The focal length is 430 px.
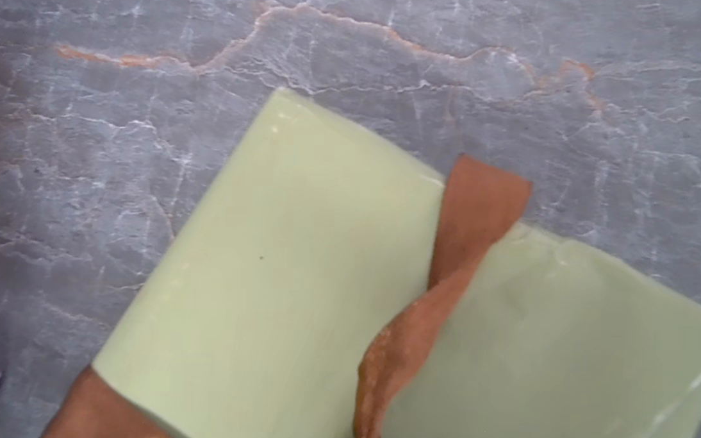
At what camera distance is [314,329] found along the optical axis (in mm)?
105

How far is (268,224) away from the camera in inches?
4.45

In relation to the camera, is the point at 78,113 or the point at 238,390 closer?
the point at 238,390

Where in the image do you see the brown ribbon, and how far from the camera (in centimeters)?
[411, 324], 10.2 centimeters

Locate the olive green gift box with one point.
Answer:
(266, 291)

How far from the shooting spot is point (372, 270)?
0.108 m

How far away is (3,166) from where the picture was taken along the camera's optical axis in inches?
7.86

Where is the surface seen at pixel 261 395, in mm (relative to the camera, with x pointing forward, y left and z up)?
(103, 21, -40)

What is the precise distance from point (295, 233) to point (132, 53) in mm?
151

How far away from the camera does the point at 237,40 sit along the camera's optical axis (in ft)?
0.670

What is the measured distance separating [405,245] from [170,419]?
6.9 centimetres

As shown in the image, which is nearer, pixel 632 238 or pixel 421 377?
pixel 421 377

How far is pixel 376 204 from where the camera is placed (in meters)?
0.112

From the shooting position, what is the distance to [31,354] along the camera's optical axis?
178 mm

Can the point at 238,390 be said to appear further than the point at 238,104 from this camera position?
No

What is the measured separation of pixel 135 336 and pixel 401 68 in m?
0.145

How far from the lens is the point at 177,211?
0.613 feet

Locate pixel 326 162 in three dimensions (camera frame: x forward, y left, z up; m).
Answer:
(0.116, 0.006, 0.014)
